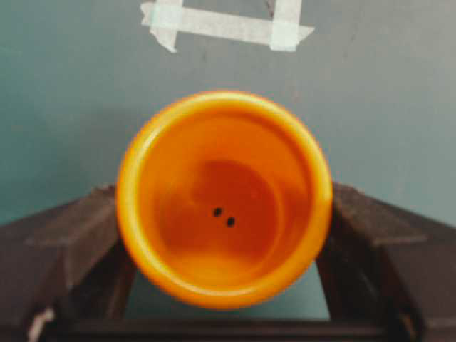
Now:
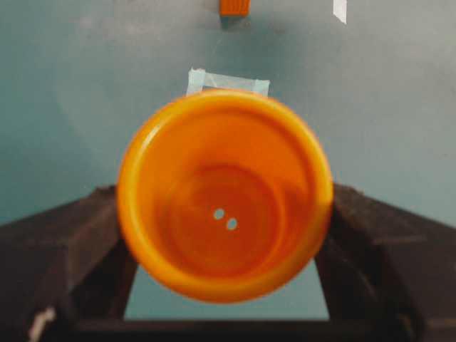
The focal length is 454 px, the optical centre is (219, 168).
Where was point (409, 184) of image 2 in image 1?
out of view
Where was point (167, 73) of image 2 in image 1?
out of view
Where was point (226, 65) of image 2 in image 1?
out of view
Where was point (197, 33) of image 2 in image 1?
out of view
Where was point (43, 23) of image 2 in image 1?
out of view
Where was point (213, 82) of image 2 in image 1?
out of view
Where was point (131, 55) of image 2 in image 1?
out of view
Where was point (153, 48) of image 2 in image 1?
out of view
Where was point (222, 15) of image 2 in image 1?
out of view
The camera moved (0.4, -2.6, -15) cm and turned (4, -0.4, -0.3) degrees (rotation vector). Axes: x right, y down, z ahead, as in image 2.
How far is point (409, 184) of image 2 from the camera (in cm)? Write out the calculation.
Match in image 1: out of view, so can't triangulate
Estimated depth: about 36.0 cm
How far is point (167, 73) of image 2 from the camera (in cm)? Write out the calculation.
Match in image 1: out of view, so can't triangulate
Estimated depth: about 37.7 cm
